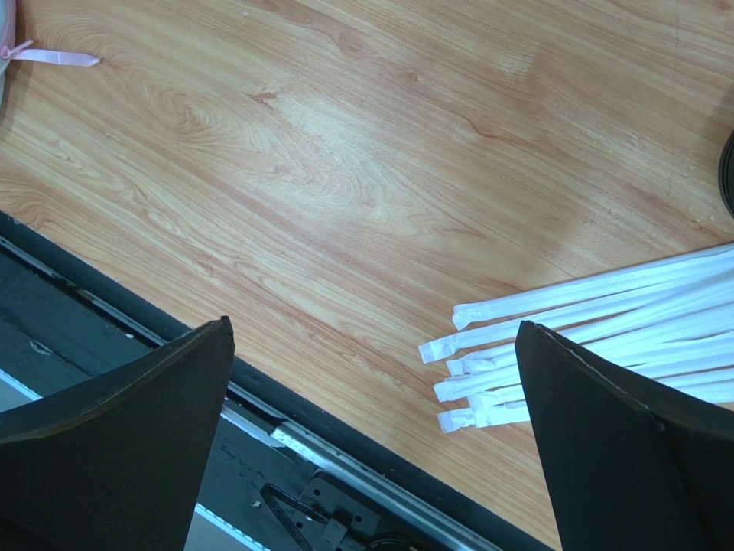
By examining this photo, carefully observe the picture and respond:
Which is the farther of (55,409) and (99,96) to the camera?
(99,96)

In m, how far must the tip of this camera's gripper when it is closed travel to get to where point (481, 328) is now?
0.221

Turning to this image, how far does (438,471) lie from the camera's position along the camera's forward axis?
390mm

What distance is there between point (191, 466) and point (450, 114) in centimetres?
28.0

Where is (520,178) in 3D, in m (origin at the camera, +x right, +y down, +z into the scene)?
(0.102, -0.064, 0.326)

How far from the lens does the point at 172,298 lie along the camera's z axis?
42.9 centimetres

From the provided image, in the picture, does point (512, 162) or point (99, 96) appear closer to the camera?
point (512, 162)

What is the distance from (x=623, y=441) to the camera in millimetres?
84

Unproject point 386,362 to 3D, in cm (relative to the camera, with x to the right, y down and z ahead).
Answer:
(1.5, 6.7, 38.3)

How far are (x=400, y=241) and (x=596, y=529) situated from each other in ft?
0.905

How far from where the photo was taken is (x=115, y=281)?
1.482ft

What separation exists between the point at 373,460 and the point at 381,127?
266 mm

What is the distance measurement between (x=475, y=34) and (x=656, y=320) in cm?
21.9

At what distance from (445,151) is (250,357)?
0.231 m

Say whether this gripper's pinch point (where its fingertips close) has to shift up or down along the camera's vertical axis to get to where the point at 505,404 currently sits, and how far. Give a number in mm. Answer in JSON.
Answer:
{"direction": "down", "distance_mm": 77}

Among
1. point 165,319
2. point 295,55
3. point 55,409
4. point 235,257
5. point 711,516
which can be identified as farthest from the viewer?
point 165,319

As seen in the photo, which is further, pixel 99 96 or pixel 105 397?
pixel 99 96

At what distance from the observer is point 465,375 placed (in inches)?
14.28

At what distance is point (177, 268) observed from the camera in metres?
0.421

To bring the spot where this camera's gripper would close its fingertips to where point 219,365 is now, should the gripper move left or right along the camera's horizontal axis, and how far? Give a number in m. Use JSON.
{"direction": "left", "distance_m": 0.043}

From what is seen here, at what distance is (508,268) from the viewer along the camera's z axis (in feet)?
1.119

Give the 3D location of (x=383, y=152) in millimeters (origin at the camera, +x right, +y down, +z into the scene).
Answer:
(12, -87, 349)

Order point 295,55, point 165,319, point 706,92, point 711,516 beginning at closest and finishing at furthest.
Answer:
point 711,516, point 706,92, point 295,55, point 165,319

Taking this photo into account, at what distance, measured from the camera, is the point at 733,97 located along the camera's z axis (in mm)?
282

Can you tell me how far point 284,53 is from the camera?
35.4 cm

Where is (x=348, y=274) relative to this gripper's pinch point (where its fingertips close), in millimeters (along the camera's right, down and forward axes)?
(-16, -18, 227)

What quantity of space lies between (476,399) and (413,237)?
128 millimetres
